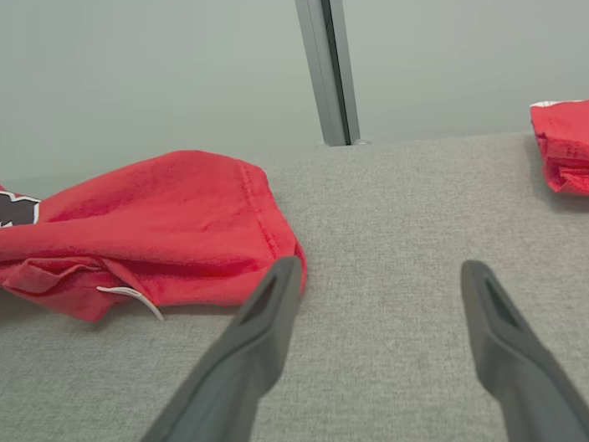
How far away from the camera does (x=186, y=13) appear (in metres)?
0.672

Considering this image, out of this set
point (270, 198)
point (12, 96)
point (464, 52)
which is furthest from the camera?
point (12, 96)

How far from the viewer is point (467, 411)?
0.148 m

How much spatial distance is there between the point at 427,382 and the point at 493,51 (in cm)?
57.9

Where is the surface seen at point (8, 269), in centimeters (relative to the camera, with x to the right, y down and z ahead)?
(-14.6, 2.6, 24.3)

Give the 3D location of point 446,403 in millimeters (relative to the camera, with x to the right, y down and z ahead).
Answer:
(60, 74, 153)

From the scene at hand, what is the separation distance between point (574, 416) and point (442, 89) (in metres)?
0.652

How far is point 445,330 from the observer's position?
0.181 m

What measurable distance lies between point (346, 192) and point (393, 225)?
6.2 centimetres

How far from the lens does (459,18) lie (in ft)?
1.872

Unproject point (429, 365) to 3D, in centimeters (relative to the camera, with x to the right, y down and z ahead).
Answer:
(5.8, 6.3, 16.9)

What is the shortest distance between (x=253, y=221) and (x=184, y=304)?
0.065m

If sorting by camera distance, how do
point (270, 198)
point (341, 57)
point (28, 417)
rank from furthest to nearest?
point (341, 57) > point (270, 198) > point (28, 417)

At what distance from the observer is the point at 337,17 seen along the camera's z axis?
62.1 cm

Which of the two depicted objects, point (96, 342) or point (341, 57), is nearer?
point (96, 342)

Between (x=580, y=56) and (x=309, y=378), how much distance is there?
25.11 inches

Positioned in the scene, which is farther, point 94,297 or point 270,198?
point 270,198

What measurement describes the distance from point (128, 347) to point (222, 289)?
53 mm

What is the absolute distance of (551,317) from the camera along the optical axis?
6.76 inches

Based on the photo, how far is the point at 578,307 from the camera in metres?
0.173

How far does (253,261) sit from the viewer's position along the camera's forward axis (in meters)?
0.236

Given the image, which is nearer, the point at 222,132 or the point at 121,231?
the point at 121,231

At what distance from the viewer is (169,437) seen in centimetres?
6.4
